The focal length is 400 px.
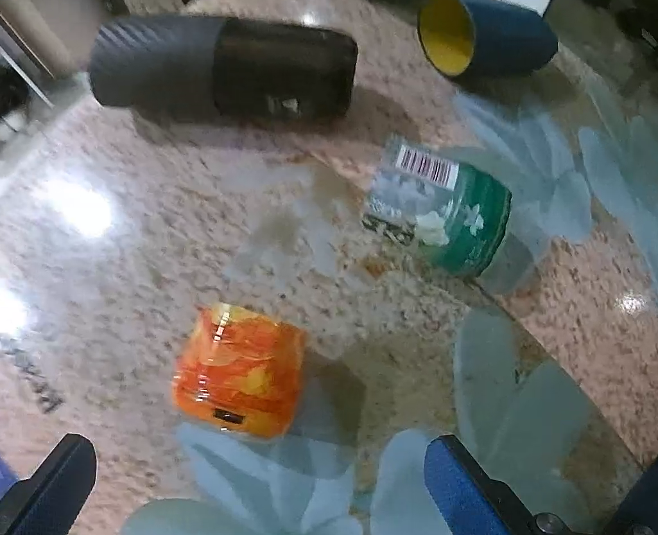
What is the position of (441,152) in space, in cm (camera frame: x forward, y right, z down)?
(28.4, 8.7, -8.8)

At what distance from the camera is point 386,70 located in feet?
0.998

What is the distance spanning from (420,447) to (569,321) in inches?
5.79

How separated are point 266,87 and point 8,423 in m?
0.310

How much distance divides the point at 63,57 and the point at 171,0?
463mm

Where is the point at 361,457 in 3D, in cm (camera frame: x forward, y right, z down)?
(22.3, 2.3, 11.6)

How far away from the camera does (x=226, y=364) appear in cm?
17.2

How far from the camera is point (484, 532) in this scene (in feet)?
0.237

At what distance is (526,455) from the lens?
8.99 inches

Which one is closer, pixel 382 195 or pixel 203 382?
pixel 203 382

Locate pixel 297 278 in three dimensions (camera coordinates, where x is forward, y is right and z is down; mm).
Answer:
(251, -20, 7)

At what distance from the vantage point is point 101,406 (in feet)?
0.724

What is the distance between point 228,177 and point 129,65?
0.109m

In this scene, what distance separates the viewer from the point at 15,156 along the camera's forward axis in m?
1.122

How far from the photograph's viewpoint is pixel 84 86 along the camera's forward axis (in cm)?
120.7

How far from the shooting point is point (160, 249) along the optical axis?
252 millimetres

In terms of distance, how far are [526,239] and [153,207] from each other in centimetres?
27.2

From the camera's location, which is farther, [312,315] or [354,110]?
[354,110]

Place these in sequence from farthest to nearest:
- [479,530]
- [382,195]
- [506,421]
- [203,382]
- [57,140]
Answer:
[57,140]
[506,421]
[382,195]
[203,382]
[479,530]

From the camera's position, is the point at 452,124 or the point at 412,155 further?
the point at 452,124

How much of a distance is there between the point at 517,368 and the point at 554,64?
0.320 m

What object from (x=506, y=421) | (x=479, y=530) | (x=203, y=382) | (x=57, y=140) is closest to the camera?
(x=479, y=530)

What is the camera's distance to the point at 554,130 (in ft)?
0.992
